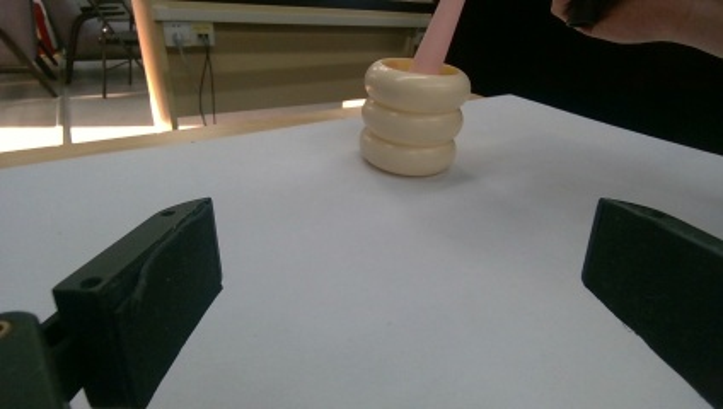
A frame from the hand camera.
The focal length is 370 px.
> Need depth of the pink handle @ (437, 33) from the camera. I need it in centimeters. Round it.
34 centimeters.
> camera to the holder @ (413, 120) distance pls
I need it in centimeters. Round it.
34 centimeters.
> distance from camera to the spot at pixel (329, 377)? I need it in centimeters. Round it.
18 centimeters.
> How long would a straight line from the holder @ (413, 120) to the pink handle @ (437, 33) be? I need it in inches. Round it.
3 inches.
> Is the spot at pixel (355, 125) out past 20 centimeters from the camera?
Yes.
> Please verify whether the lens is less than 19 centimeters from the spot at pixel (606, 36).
No.
